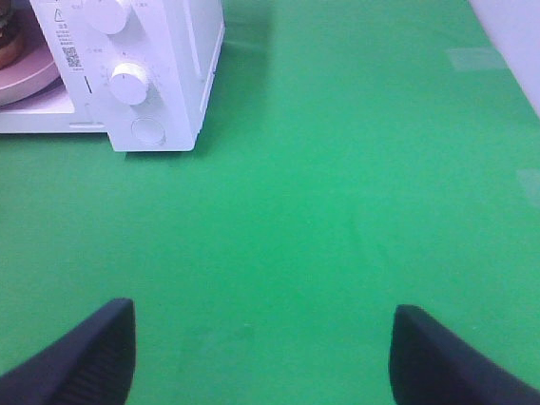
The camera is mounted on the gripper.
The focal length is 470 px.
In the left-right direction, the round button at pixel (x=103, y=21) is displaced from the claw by 132 mm left.
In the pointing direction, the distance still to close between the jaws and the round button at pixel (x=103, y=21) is 338 mm.
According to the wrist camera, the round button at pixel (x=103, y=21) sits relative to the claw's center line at 77 mm up.
